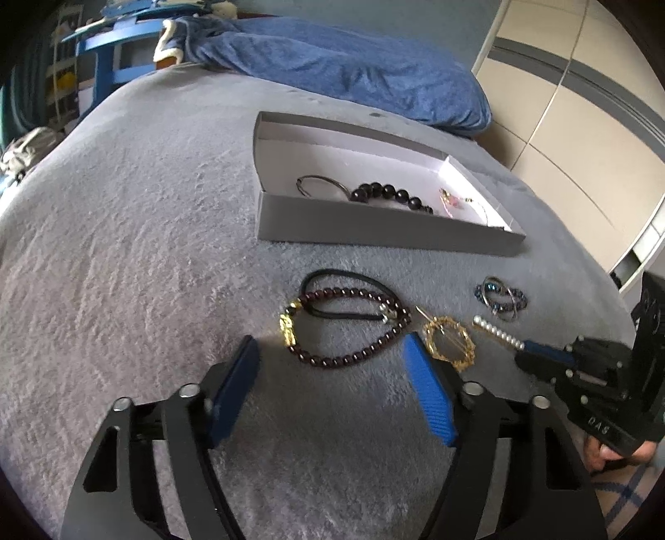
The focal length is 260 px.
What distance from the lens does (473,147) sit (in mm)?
817

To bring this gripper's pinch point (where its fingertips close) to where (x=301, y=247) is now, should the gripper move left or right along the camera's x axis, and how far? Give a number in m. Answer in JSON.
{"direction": "left", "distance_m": 0.019}

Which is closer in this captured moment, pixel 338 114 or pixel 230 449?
pixel 230 449

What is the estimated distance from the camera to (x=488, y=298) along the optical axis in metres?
0.185

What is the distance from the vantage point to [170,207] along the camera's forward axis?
15.5cm

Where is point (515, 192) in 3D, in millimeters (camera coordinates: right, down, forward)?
(502, -224, 545)

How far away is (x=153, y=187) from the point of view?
0.535 feet

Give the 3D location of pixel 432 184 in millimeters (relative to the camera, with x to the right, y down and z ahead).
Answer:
(135, -122, 314)

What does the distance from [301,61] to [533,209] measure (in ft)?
2.897

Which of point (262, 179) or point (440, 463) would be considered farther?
point (262, 179)

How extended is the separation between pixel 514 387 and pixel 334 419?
13.2cm

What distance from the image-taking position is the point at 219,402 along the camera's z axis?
0.229 ft

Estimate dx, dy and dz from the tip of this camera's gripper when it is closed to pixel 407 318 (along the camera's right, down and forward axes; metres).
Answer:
(0.044, -0.009, 0.016)

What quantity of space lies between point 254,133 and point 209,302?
152mm

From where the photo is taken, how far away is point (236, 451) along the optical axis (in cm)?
7.8

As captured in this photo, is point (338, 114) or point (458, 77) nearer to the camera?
point (338, 114)

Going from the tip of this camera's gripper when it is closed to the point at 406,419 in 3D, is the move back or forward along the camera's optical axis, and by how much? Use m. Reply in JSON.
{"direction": "back", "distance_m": 0.024}

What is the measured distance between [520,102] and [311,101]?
1.578 metres

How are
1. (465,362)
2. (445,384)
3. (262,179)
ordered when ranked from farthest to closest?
1. (262,179)
2. (465,362)
3. (445,384)

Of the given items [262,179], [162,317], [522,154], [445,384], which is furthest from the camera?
[522,154]

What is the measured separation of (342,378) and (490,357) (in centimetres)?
10.9

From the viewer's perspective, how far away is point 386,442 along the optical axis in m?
0.097

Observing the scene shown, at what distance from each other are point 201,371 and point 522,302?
266 mm

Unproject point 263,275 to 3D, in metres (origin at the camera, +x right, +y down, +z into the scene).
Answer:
(-0.039, 0.000, 0.143)

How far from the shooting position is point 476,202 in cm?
30.7

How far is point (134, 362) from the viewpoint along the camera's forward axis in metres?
0.085

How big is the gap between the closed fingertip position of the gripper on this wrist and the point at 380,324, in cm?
3.1
